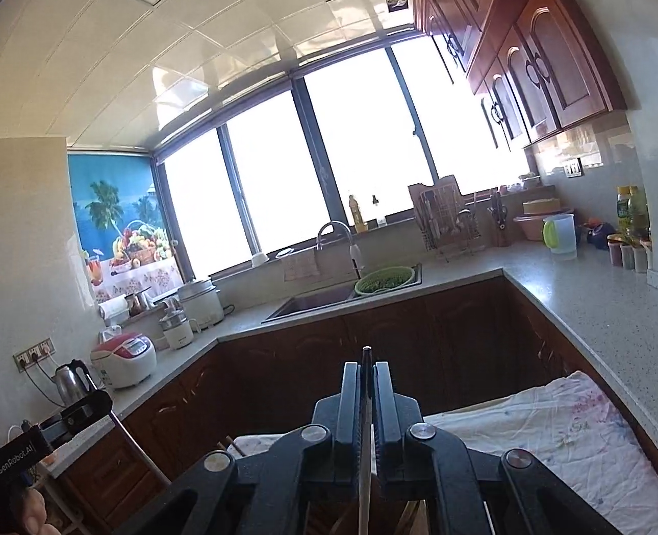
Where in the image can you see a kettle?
(70,382)

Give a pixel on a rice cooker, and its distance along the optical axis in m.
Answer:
(124, 359), 1.088 m

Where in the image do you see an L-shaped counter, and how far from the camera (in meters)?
[611, 308], 0.505 meters

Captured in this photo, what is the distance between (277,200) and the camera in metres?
2.16

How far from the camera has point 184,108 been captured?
1.95 m

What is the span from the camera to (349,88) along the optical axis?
1869 millimetres

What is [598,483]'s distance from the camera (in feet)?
0.70

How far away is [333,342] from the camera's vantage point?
4.596ft

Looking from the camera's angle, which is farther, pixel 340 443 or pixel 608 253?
pixel 608 253

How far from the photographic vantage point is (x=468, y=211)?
4.715ft

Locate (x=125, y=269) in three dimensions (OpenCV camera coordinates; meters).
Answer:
(-1.408, -0.014, 1.841)

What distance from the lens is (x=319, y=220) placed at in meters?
2.10

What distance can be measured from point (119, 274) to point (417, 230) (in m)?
1.93

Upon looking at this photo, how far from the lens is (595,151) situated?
891 mm

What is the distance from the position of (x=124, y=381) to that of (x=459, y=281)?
1518 mm

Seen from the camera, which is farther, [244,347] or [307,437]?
[244,347]

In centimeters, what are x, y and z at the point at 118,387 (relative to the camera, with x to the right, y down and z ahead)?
(-98.0, 51.3, 112.2)

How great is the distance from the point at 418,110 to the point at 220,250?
174.3cm

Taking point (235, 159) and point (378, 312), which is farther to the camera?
point (235, 159)

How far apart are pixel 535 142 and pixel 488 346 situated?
2.941 feet
